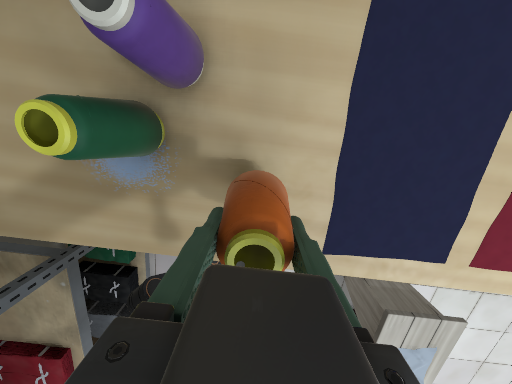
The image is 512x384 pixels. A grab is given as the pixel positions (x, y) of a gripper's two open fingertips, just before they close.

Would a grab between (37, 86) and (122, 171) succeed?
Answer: Yes

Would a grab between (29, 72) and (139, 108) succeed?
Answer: No

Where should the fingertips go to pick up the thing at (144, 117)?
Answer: [[79, 79], [100, 171]]

